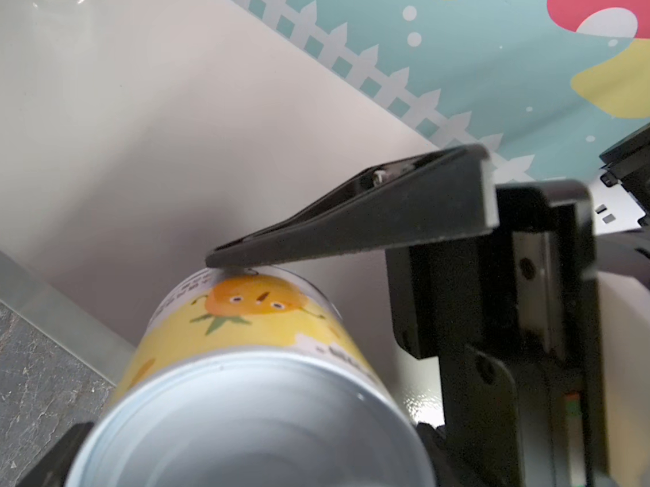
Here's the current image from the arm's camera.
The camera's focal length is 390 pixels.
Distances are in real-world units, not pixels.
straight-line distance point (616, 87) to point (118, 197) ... 65 cm
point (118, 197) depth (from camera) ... 17 cm
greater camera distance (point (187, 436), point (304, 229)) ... point (304, 229)
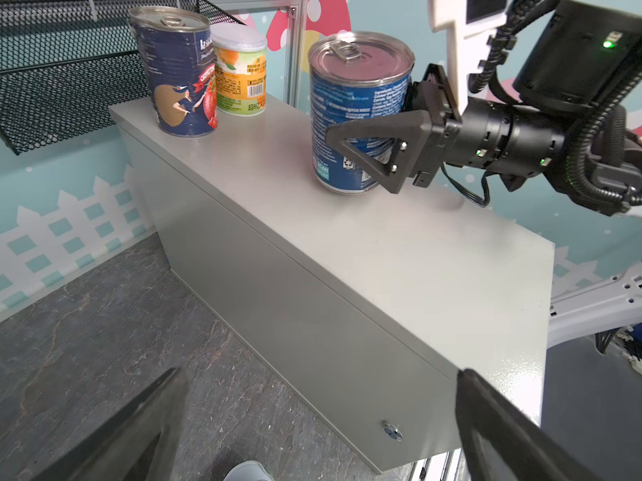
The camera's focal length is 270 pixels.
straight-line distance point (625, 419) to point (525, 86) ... 72 cm
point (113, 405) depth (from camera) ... 44 cm
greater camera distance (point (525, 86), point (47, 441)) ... point (47, 441)
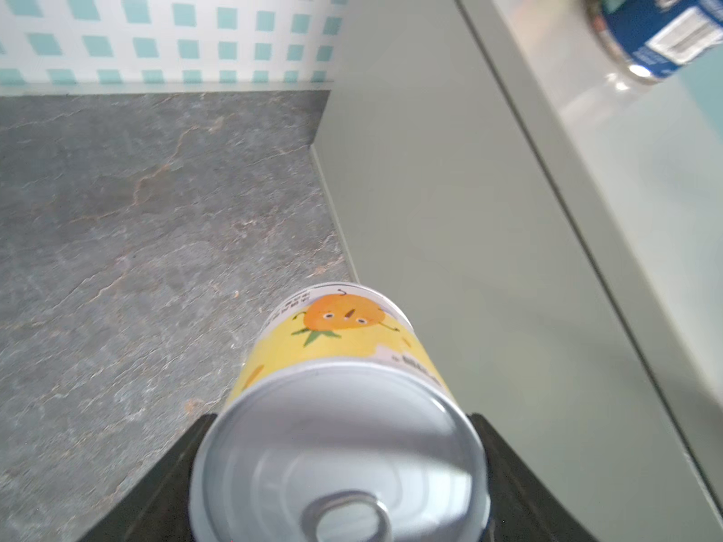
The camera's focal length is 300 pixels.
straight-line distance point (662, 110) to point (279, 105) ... 51 cm
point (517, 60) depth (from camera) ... 20 cm
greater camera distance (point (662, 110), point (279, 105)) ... point (279, 105)
